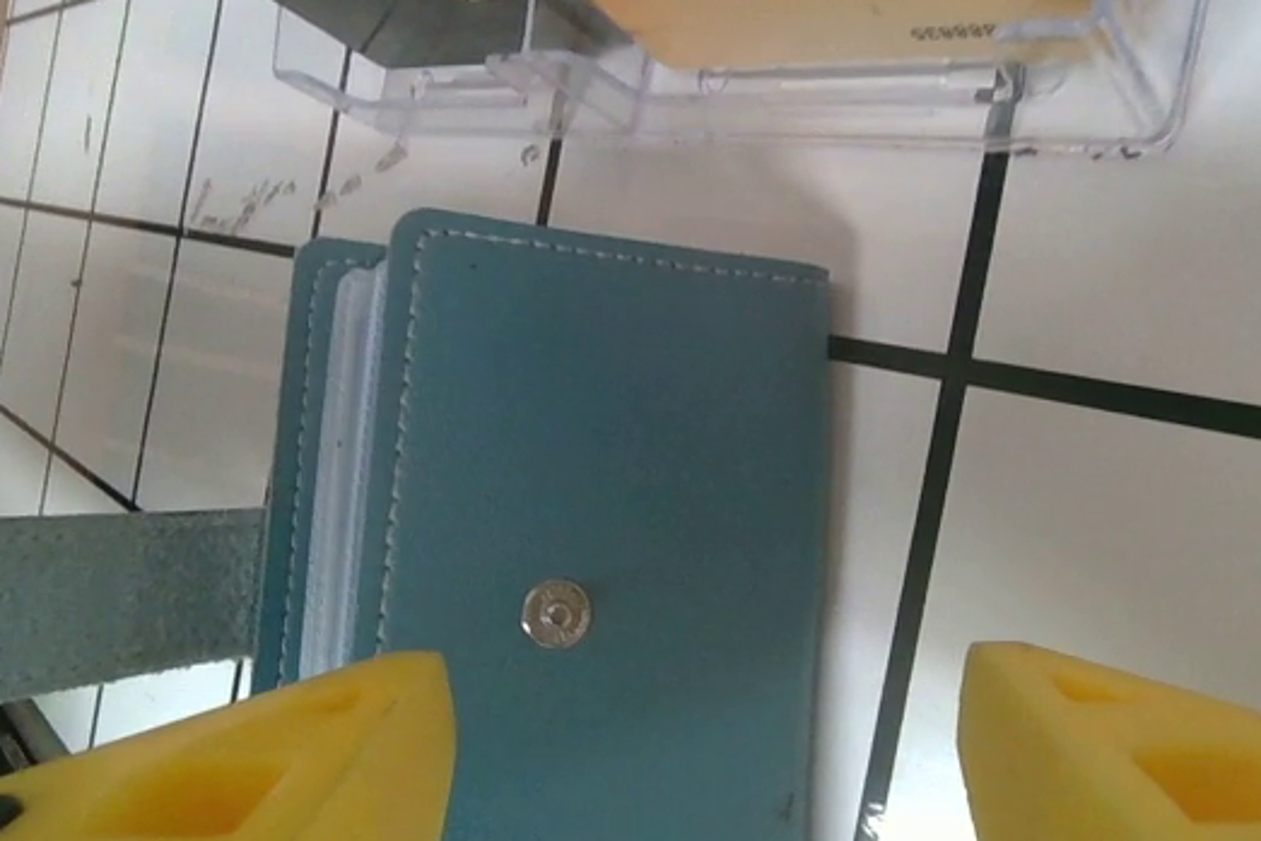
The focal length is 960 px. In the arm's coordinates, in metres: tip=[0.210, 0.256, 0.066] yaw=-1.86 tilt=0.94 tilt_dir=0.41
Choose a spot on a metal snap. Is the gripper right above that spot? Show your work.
Metal snap: at (550, 608)
Going straight down, the gripper lands at: (963, 646)
Error right in the image ≈ -0.034 m
Error up in the image ≈ 0.006 m
Image right, in the arm's axes = (cos(yaw), sin(yaw)) = (cos(-1.86), sin(-1.86)) = (-0.285, -0.958)
Image up, in the arm's axes = (-sin(yaw), cos(yaw)) = (0.958, -0.285)
Move = error right × image right + error up × image up = -0.034 × (-0.285, -0.958) + 0.006 × (0.958, -0.285) = (0.015, 0.031) m
New position = tip + move = (0.210, 0.256) + (0.015, 0.031) = (0.225, 0.287) m
Distance to move = √(0.015² + 0.031²) = 0.034 m
Lined up (within 0.02 m)? 0.034 ≥ 0.02, so no
